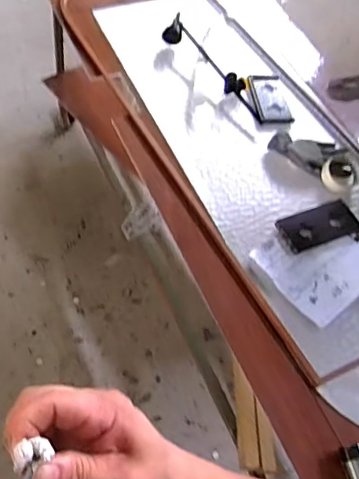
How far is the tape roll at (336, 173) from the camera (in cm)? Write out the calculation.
Endpoints: (319, 175), (357, 175)
True span ≈ 8.8 cm
Span in pixels = 357 − 319 = 38 px
Focal length ≈ 470 px
Distance = focal length × true span / span in pixels = 470 × 8.8 / 38 = 108.8 cm
